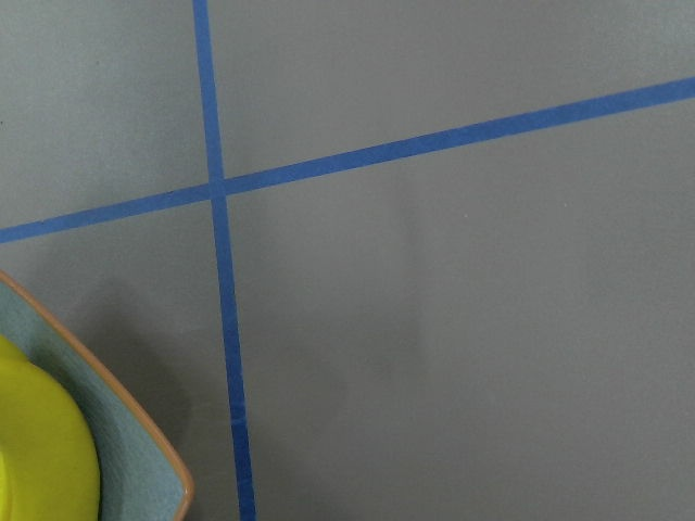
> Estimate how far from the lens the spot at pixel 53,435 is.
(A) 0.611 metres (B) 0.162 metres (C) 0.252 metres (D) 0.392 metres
C
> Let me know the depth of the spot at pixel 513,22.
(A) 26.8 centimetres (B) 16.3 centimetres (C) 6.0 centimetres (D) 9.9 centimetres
A
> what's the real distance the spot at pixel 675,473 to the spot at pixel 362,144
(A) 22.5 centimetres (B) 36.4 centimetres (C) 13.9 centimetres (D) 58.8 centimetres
A
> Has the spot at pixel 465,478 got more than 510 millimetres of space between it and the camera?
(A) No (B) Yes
A
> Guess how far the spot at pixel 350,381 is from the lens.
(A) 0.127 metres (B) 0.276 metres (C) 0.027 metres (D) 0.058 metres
B
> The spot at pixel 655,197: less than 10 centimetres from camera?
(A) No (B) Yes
A
